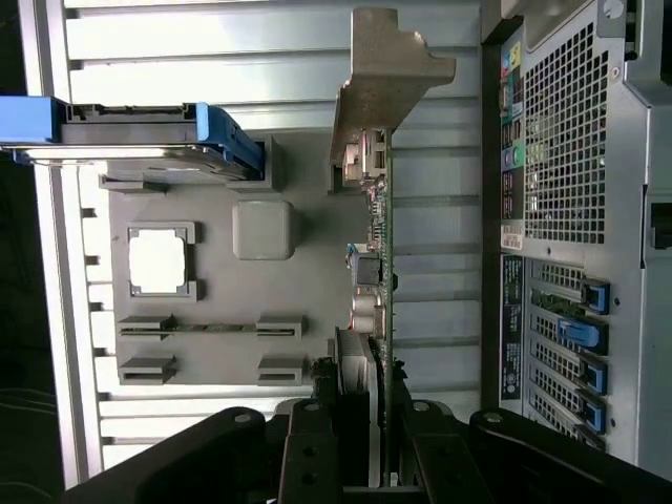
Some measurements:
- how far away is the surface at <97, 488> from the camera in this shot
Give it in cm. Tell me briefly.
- 7.5 cm.
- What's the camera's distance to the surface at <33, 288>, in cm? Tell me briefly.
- Somewhere near 122.3 cm.
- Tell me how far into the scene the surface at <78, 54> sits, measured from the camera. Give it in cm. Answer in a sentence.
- The camera is 33.6 cm from the surface at <78, 54>.
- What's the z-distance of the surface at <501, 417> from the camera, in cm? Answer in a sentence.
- It's roughly 10.4 cm from the lens.
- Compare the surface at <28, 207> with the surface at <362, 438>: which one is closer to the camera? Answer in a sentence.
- The surface at <362, 438> is closer.
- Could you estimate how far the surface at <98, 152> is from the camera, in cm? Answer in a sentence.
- I'd say 19.0 cm.
